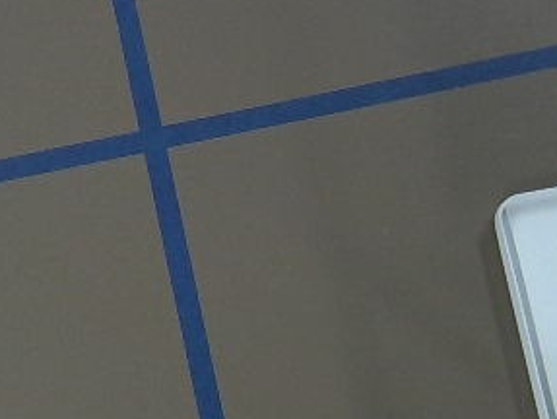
Input: For this image, determine the depth of the point at (354,212). A rough figure will do.
Output: Approximately 39 centimetres
Input: What is the distance between the camera and the point at (425,66)? A rough figure will do.
Output: Approximately 41 centimetres
Input: Estimate the distance between the camera and the point at (439,388). A rough figure will do.
Output: Approximately 38 centimetres
Input: The point at (2,61) — depth? A rough figure will do.
Output: Approximately 40 centimetres
